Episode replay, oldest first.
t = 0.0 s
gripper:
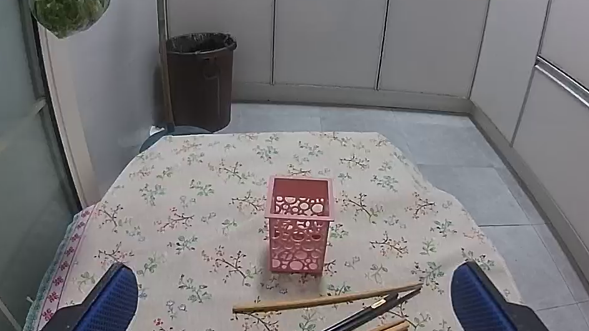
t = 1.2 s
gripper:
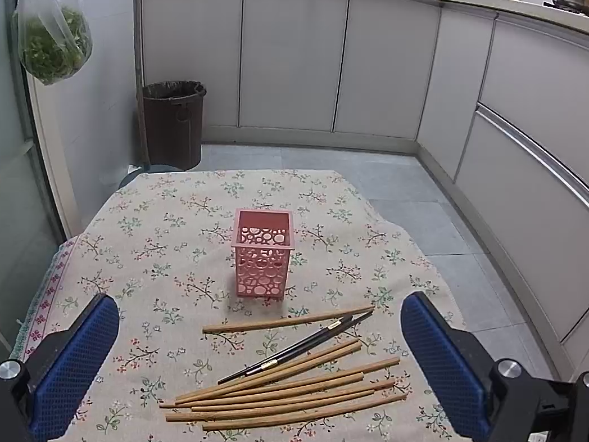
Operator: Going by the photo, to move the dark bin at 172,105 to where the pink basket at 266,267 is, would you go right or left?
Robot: right
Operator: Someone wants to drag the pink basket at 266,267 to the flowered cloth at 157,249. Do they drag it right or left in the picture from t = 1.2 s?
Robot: left
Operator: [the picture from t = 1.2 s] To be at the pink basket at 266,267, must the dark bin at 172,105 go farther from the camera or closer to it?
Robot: closer
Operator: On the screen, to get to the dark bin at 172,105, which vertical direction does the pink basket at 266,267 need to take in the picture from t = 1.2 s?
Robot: up
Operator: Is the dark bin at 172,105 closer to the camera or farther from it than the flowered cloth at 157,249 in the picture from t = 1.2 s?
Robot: farther
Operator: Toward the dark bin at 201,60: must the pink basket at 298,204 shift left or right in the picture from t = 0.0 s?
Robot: left
